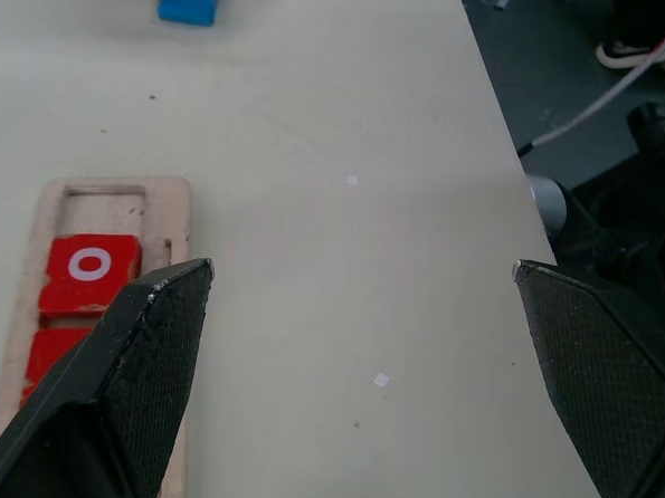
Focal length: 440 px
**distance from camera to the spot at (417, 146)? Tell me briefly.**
Around 231 mm.

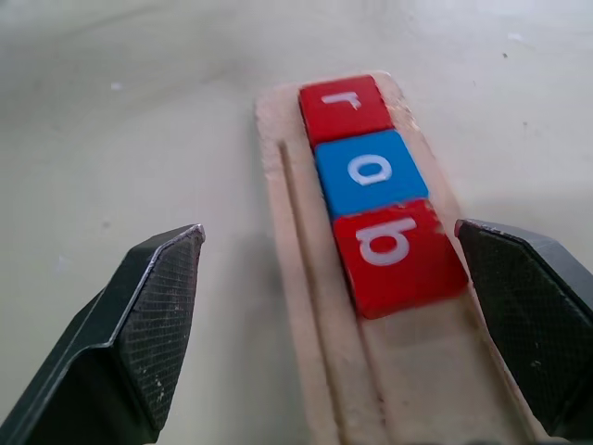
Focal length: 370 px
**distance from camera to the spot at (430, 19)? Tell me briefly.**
Around 180 mm.

